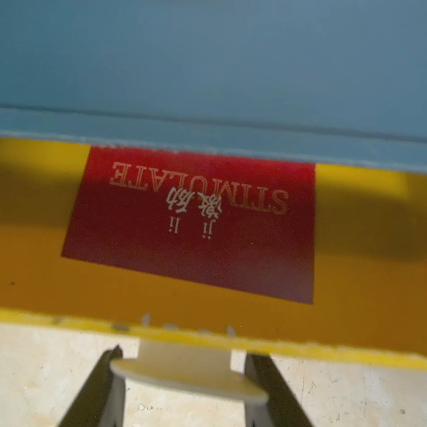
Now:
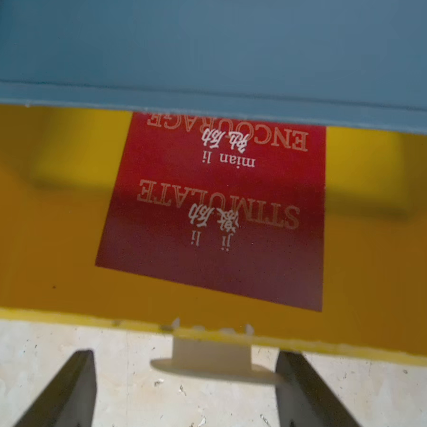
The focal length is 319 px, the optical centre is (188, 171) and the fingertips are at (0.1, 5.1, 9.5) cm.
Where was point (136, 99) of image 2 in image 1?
[71, 126]
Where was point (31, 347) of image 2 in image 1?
out of view
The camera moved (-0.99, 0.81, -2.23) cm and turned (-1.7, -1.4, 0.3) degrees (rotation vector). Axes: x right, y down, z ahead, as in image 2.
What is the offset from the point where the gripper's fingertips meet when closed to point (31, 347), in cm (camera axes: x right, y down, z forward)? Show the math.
In image 1: out of view, so can't triangulate
Depth by eye ≈ 26.9 cm
Right of the camera ≈ -13.2 cm
Down from the camera ≈ 13.8 cm
From the fingertips = (right, down, depth) - fingertips = (-13.2, 13.8, 26.9) - (0.1, 5.1, 9.5) = (-13.3, 8.7, 17.4) cm
Is that point where the fingertips would close? no
